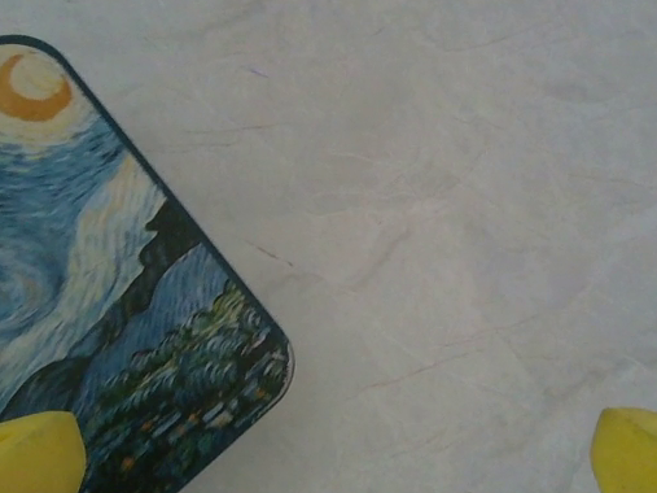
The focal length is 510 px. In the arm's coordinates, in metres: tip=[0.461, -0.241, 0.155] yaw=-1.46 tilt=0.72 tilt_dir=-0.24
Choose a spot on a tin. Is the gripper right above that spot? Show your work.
Tin: pixel (56, 269)
Going straight down, the gripper lands at: (280, 407)
Gap right in the picture ~ -0.061 m
Gap up in the picture ~ 0.037 m
Picture right, in the arm's axes = (cos(yaw), sin(yaw)) = (cos(-1.46), sin(-1.46)) = (0.111, -0.994)
Picture up, in the arm's axes = (-sin(yaw), cos(yaw)) = (0.994, 0.111)
Move = gap right * picture right + gap up * picture up = -0.061 * (0.111, -0.994) + 0.037 * (0.994, 0.111) = (0.030, 0.065) m
New position = tip + move = (0.461, -0.241) + (0.030, 0.065) = (0.491, -0.176) m
Distance to move = sqrt(0.030**2 + 0.065**2) = 0.072 m
Lined up (within 0.02 m)? 0.072 >= 0.02, so no
